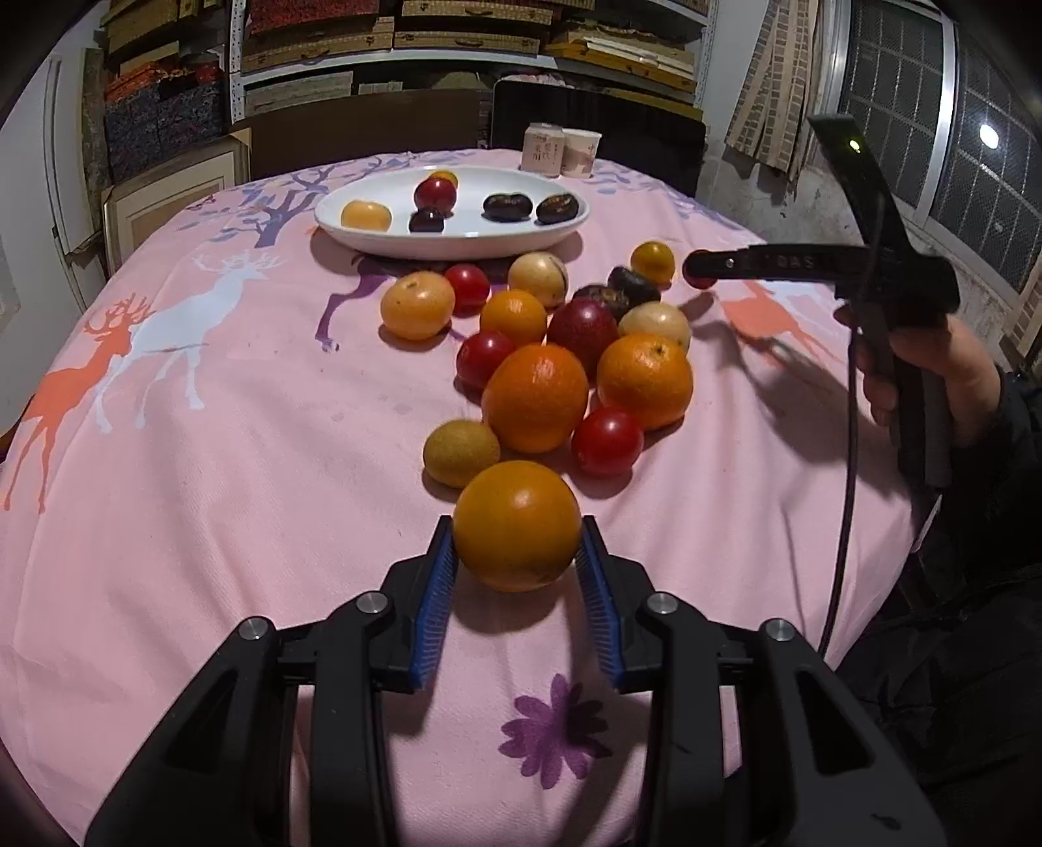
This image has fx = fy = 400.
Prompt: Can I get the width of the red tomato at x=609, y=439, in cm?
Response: 3 centimeters wide.

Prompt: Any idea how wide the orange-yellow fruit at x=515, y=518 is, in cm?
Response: 3 centimeters, roughly.

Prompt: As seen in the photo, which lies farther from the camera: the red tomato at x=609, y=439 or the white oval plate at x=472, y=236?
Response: The white oval plate, by depth.

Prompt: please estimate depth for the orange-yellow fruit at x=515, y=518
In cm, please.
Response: Roughly 10 centimeters from the viewpoint.

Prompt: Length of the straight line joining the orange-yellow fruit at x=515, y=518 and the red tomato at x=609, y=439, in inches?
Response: It's about 3 inches.

